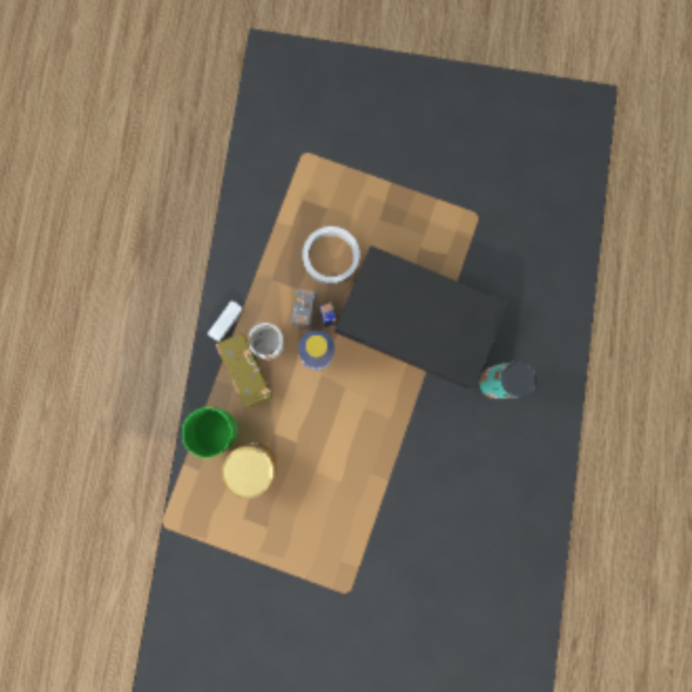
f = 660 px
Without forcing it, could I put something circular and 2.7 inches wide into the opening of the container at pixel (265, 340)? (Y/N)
N
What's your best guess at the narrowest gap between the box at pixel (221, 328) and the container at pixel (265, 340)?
1.5 inches
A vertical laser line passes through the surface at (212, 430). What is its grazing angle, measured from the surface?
90°
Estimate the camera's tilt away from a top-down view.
5°
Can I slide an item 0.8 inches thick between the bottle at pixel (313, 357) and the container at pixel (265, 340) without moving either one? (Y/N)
Y
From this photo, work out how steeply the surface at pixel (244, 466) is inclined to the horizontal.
0°
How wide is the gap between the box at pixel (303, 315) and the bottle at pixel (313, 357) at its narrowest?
0.6 inches
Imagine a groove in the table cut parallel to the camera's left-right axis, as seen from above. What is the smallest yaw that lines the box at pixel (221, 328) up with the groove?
55°
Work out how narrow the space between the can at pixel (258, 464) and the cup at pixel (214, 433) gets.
0.4 inches
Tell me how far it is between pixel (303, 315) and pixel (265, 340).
3.8 inches
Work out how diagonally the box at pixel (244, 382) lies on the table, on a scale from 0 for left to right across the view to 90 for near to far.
65°
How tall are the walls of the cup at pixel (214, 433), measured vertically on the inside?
3.3 inches
